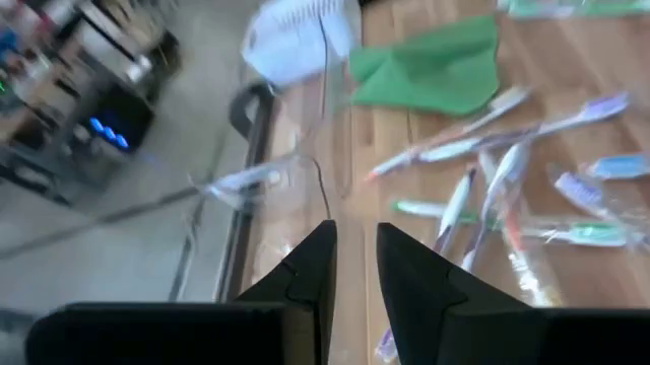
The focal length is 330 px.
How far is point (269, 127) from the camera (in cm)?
56.8
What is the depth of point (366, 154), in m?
0.420
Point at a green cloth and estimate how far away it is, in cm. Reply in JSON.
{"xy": [432, 72], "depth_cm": 40.6}
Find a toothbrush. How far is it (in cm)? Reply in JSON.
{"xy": [518, 92], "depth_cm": 33.8}
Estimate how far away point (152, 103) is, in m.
3.769
